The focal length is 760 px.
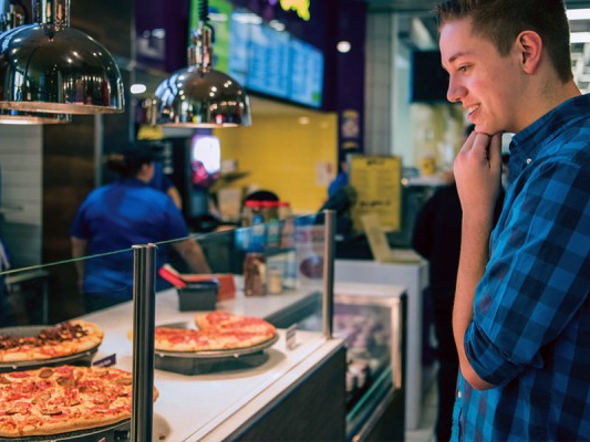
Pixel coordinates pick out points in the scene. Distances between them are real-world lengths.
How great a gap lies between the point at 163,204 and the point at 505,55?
9.65 ft

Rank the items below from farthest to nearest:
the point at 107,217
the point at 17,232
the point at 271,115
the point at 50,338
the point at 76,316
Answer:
the point at 271,115
the point at 17,232
the point at 107,217
the point at 50,338
the point at 76,316

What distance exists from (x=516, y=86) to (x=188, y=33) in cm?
468

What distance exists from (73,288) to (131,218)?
2.43 metres

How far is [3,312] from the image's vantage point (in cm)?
197

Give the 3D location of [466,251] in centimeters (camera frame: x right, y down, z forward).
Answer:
(35, 6, 157)

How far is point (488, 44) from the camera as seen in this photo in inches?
58.3

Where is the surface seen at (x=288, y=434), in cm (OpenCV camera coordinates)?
(-2, 68, 241)

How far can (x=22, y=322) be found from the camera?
2059 millimetres

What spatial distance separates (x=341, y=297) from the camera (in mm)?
4309

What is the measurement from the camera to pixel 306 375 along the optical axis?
2.58m

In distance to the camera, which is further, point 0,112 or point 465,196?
point 0,112

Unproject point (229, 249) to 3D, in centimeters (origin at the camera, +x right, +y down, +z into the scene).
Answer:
(-25, 11, 294)

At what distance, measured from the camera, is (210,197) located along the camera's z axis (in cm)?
884

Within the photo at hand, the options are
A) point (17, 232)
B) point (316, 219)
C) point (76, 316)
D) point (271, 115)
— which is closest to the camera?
point (76, 316)

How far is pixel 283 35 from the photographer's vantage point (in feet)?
26.8

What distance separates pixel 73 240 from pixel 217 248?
1850 mm

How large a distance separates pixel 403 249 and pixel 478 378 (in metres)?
4.92

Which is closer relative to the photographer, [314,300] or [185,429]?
[185,429]

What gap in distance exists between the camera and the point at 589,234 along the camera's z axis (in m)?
1.29

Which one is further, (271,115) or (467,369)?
(271,115)

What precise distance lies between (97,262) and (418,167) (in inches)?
408

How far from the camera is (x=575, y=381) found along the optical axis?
135 cm
